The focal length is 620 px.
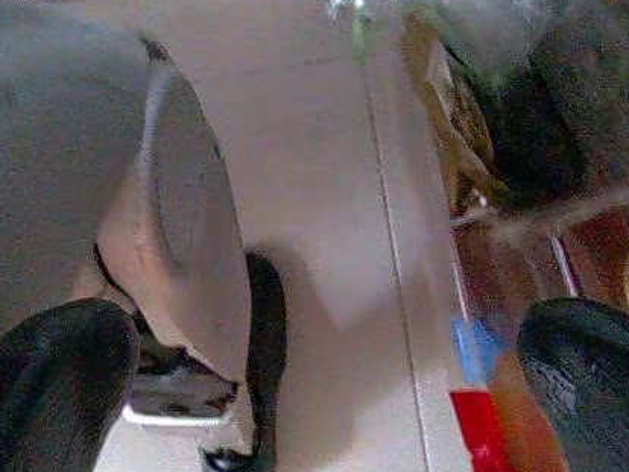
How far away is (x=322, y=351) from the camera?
1.836 ft

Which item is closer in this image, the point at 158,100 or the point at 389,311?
the point at 158,100

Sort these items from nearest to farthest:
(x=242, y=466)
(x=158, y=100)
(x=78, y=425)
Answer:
1. (x=78, y=425)
2. (x=158, y=100)
3. (x=242, y=466)

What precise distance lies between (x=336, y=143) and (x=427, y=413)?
0.263 m

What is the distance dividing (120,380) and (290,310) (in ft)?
1.547

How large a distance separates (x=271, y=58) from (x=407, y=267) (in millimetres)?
236

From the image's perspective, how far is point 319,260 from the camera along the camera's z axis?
579mm

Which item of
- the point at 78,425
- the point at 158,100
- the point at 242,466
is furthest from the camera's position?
the point at 242,466

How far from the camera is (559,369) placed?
0.299ft

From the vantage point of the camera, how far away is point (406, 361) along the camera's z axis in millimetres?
555

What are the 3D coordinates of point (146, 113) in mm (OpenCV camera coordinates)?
(-45, -33, 166)

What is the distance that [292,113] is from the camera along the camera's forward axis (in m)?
0.590

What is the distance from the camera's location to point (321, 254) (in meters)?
0.580

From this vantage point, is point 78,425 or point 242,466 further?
point 242,466

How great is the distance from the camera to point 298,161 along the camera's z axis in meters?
0.591

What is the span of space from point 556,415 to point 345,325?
47.5cm

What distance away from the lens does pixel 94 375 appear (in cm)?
8.6

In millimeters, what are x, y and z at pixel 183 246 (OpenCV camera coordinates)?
(-40, 3, 188)

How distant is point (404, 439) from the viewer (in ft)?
1.783

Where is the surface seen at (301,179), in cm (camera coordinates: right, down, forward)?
(-1.3, -5.3, 58.9)

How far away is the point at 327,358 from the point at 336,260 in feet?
0.302

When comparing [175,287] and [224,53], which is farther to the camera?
[224,53]

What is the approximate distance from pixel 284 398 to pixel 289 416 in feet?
0.054
